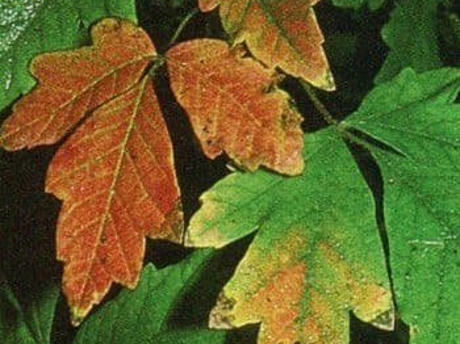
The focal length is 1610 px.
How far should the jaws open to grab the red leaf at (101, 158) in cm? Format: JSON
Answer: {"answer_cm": 2.7}
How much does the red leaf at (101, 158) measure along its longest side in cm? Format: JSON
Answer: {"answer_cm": 4.2}
